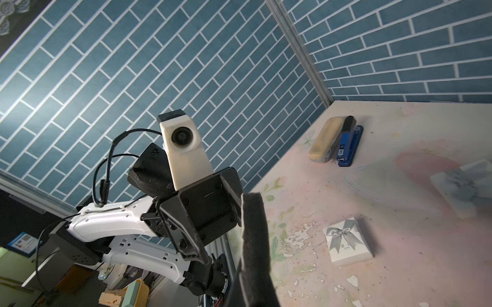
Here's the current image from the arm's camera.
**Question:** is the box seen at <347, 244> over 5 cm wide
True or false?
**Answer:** True

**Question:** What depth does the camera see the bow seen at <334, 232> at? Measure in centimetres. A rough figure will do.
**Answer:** About 38 cm

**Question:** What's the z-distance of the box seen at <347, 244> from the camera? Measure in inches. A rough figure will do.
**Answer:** About 14 in

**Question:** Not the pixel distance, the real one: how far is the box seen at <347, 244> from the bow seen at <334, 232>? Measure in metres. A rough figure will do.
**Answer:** About 0.03 m

